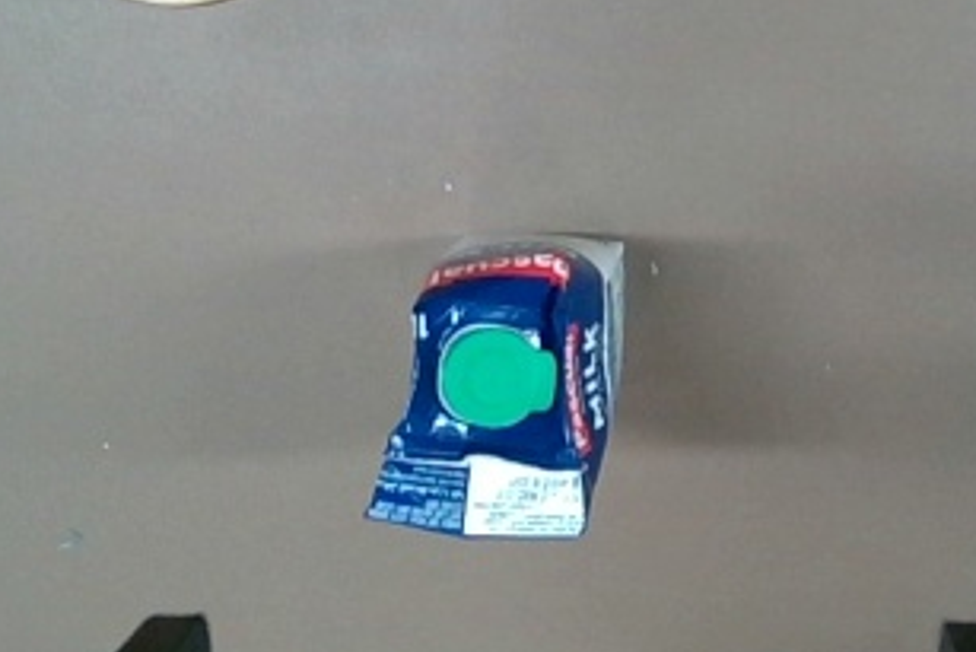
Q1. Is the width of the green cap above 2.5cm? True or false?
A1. True

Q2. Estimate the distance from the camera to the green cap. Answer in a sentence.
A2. I'd estimate 38cm.

